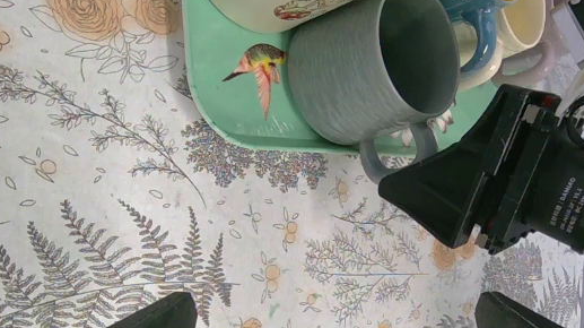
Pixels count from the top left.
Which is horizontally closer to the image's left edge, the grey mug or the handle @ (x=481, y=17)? the grey mug
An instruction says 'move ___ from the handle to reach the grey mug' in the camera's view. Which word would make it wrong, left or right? right
